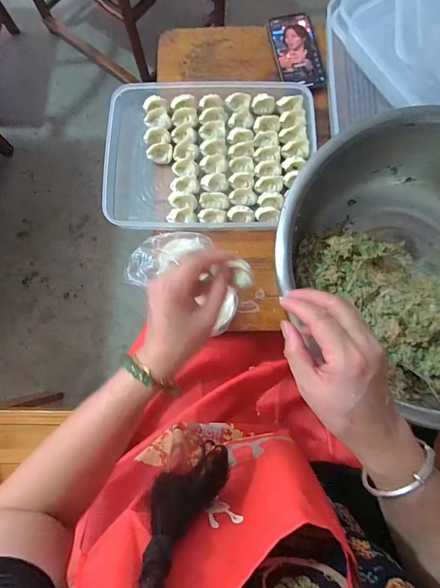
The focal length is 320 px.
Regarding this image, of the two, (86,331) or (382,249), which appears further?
(86,331)

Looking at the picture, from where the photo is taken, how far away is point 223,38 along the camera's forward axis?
2.064 feet

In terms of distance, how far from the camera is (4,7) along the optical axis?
1247 mm

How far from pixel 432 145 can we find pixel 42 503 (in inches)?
25.13

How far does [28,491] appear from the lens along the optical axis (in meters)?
0.30

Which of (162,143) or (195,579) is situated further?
(162,143)

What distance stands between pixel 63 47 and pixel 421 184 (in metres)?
1.51

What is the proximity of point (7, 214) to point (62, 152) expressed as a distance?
29.9 cm

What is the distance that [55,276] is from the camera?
1084 millimetres

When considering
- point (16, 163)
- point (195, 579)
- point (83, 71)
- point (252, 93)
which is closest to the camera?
point (195, 579)

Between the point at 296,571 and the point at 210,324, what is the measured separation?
195 millimetres

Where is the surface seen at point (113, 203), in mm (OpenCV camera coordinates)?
(-181, -155, 554)

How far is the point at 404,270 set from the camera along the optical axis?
0.51 m

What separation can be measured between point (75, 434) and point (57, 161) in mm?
1162

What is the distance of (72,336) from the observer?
3.431 ft

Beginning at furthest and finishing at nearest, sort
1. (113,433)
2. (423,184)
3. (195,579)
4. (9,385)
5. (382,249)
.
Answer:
1. (9,385)
2. (423,184)
3. (382,249)
4. (113,433)
5. (195,579)

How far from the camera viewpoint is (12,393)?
1.01m

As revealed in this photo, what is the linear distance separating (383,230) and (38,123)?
4.240 ft

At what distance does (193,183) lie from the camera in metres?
0.54

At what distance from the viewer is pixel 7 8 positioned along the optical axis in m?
1.25

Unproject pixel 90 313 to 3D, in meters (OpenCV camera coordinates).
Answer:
(-0.421, 0.065, 1.053)

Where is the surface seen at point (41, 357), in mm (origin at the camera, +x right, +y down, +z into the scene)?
(-573, 202, 1040)

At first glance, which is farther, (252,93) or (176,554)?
(252,93)
